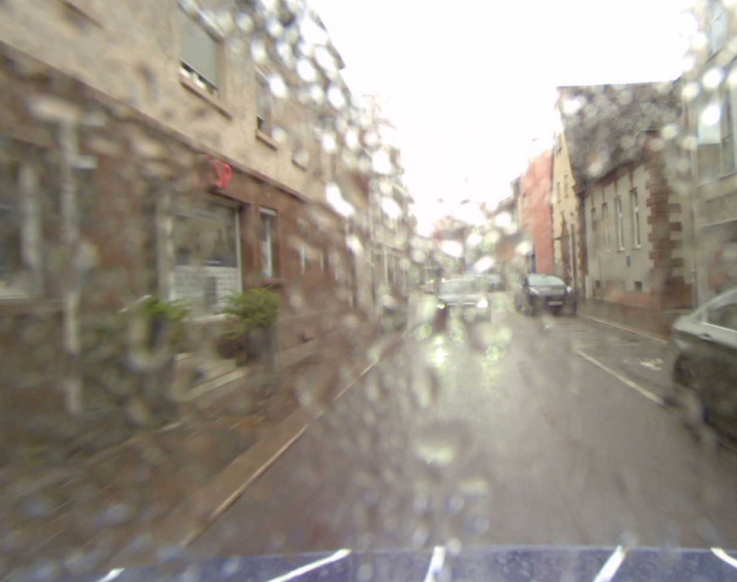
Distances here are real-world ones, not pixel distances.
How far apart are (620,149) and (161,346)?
89.5 feet

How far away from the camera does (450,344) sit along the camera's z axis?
12969 millimetres

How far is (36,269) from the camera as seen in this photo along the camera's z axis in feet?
18.1

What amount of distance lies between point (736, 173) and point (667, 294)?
5.99 meters

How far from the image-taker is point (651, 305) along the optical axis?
18.1 metres

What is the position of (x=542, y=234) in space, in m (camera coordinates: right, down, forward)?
(13.81, -4.40, 40.60)

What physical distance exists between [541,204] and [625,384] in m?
35.4

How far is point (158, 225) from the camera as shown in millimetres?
7899

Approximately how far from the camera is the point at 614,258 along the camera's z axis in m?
22.3

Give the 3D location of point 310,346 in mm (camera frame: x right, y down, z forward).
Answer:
(-1263, 1319, 13402)

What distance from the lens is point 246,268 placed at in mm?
10349

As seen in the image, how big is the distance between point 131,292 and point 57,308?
1.78 meters

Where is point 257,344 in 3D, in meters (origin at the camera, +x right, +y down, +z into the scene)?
(-1.61, 0.81, 8.58)

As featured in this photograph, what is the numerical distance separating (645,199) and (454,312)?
844 centimetres

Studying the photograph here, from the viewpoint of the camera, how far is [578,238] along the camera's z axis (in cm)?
2778

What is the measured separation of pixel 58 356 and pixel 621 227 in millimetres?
21497

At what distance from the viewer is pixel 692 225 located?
45.7ft

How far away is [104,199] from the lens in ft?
20.5

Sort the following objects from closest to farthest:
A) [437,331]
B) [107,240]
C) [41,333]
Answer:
1. [41,333]
2. [107,240]
3. [437,331]

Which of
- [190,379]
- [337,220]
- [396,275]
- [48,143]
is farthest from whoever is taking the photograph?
[396,275]

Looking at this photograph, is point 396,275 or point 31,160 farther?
point 396,275

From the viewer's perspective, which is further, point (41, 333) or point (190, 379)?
point (190, 379)

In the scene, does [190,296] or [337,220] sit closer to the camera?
[190,296]
